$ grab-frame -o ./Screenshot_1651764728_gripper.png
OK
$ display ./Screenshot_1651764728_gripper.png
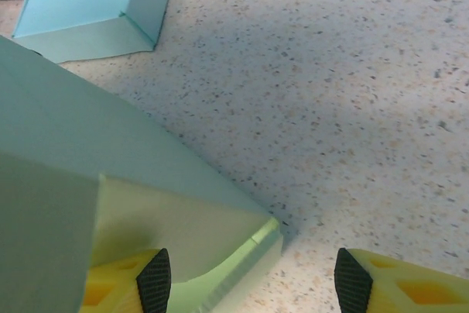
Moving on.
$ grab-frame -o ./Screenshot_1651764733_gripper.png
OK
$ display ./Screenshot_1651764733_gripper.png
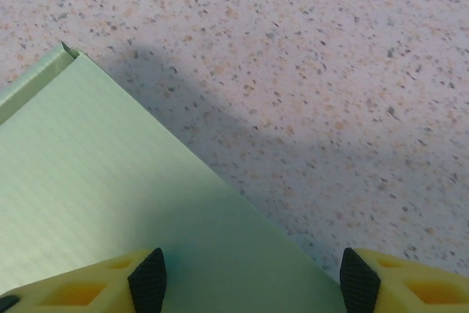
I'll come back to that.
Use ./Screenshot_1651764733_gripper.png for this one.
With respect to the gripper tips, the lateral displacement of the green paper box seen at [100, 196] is 5 cm to the left.
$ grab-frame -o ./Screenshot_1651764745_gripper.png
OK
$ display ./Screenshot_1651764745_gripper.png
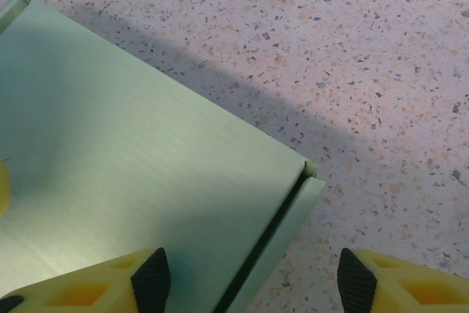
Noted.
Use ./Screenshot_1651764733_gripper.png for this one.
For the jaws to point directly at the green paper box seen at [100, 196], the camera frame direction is up.
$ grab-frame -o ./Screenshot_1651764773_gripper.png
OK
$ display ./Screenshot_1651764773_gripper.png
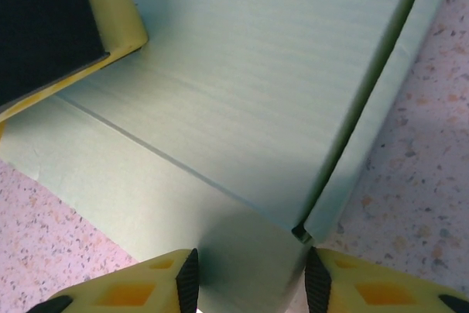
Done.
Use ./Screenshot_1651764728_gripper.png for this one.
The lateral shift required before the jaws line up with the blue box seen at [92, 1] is 14 cm to the left.
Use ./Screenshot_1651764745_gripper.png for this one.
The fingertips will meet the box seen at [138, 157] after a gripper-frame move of 4 cm to the left, 2 cm up and 2 cm forward.
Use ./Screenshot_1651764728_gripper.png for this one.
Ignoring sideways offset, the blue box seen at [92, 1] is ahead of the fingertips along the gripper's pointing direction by 22 cm.
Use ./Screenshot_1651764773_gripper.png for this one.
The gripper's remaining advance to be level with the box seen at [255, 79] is 3 cm.
